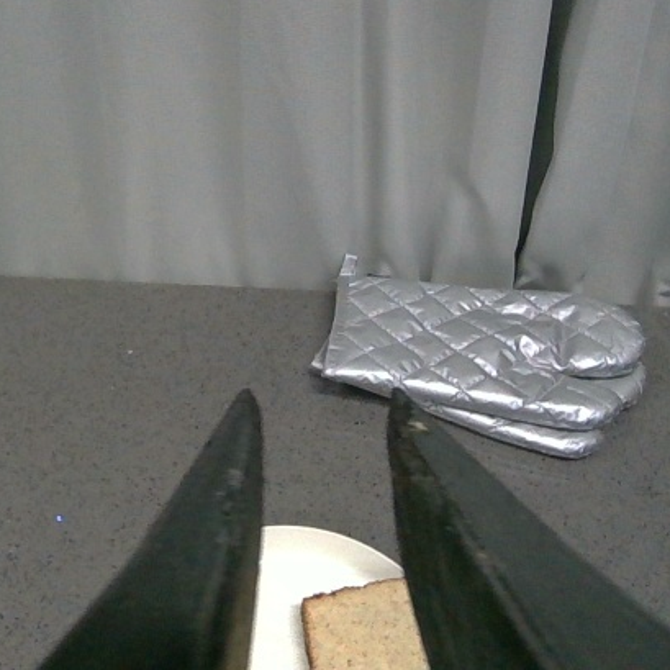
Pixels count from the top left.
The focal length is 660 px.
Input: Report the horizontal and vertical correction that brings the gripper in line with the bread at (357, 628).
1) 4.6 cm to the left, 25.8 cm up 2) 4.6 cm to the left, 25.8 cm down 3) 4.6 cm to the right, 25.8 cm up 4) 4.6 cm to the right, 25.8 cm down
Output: 4
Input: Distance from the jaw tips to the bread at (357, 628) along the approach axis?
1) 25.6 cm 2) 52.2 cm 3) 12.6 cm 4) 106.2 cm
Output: 3
